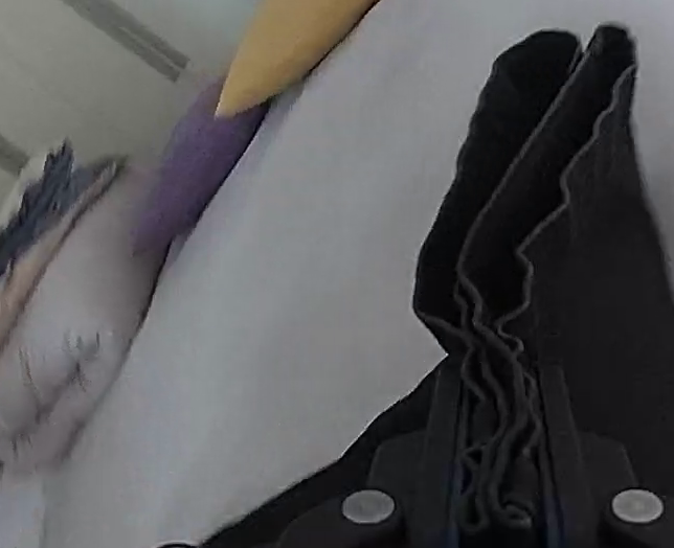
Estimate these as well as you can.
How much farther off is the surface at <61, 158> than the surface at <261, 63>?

Around 16.3 inches deeper.

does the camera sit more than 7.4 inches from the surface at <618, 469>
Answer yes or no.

no

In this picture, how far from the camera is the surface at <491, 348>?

The depth is 4.7 inches.

